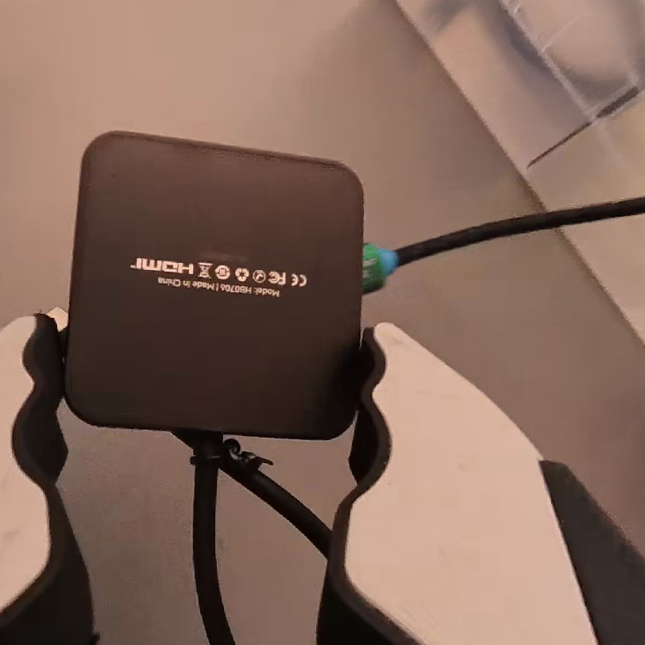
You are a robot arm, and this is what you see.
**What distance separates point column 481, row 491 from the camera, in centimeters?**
8.8 centimeters.

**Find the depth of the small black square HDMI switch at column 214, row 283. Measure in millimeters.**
Roughly 129 millimeters from the viewpoint.

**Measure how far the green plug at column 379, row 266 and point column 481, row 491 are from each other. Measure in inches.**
Looks like 3.6 inches.

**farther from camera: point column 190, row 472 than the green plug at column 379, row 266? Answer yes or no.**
yes

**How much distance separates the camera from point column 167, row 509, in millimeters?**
238 millimeters or so.

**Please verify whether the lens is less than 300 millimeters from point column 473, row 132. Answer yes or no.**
no

